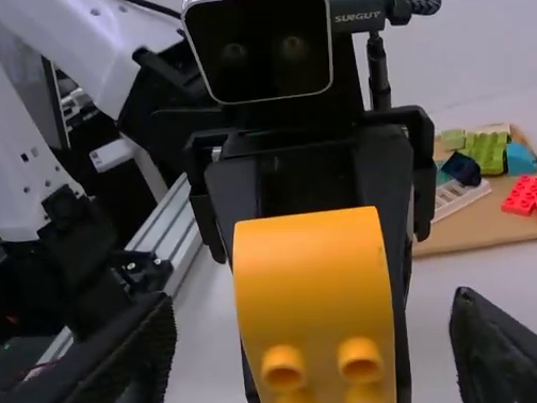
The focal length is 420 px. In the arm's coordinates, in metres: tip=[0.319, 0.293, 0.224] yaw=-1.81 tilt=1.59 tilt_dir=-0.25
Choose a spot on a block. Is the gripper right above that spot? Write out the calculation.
Block: at (311, 273)
Going straight down, the gripper lands at: (311, 312)
Offset right in the image: about 0.004 m
Offset up in the image: about -0.004 m
Image right, in the arm's axes = (cos(yaw), sin(yaw)) = (cos(-1.81), sin(-1.81)) = (-0.237, -0.972)
Image up, in the arm's axes = (-sin(yaw), cos(yaw)) = (0.972, -0.237)
Move = offset right * image right + offset up * image up = 0.004 * (-0.237, -0.972) + (-0.004) * (0.972, -0.237) = (-0.005, -0.003) m
Goal = tip + move = (0.319, 0.293) + (-0.005, -0.003) = (0.314, 0.290) m
Length of the move = sqrt((-0.005)^2 + (-0.003)^2) = 0.006 m
Lined up (within 0.02 m)? 0.006 < 0.02, so yes
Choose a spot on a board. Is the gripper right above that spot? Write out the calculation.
Board: at (477, 232)
Going straight down, the gripper lands at: (311, 312)
Offset right in the image: about 0.124 m
Offset up in the image: about 0.324 m
Image right, in the arm's axes = (cos(yaw), sin(yaw)) = (cos(-1.81), sin(-1.81)) = (-0.237, -0.972)
Image up, in the arm's axes = (-sin(yaw), cos(yaw)) = (0.972, -0.237)
Move = offset right * image right + offset up * image up = 0.124 * (-0.237, -0.972) + 0.324 * (0.972, -0.237) = (0.286, -0.197) m
Goal = tip + move = (0.319, 0.293) + (0.286, -0.197) = (0.605, 0.096) m
Length of the move = sqrt(0.286^2 + (-0.197)^2) = 0.347 m
Lined up (within 0.02 m)? 0.347 >= 0.02, so no
